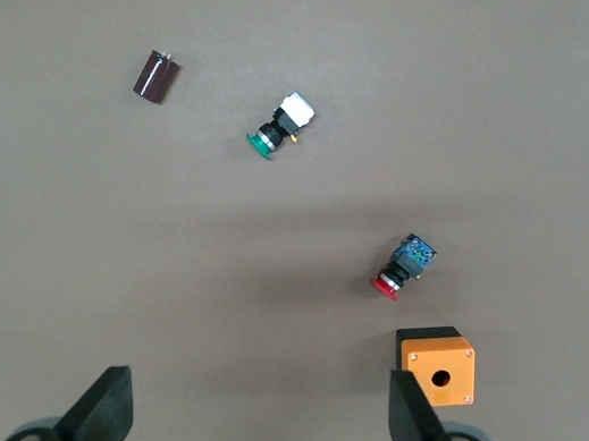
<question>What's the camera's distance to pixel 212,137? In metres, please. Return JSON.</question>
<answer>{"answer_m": 0.519}</answer>
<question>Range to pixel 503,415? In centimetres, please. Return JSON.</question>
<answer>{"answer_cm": 58.9}</answer>
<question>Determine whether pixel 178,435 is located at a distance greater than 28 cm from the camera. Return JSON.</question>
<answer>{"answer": true}</answer>
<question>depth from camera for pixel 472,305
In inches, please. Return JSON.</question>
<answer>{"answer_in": 22.0}</answer>
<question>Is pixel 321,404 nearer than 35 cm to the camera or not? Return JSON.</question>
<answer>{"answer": false}</answer>
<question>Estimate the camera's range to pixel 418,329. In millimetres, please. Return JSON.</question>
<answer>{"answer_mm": 564}</answer>
